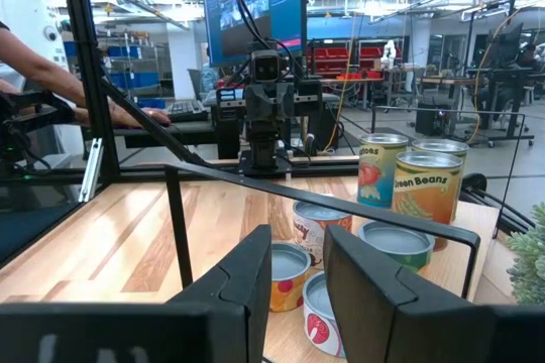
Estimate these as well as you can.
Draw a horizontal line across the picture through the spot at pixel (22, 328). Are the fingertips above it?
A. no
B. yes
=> B
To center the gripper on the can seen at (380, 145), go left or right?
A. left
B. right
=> B
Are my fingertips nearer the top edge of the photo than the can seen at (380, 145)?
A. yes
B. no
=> B
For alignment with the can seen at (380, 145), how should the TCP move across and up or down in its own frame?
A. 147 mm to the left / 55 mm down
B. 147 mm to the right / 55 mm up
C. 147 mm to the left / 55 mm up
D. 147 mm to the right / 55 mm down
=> D
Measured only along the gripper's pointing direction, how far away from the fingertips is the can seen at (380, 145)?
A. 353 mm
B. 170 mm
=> A
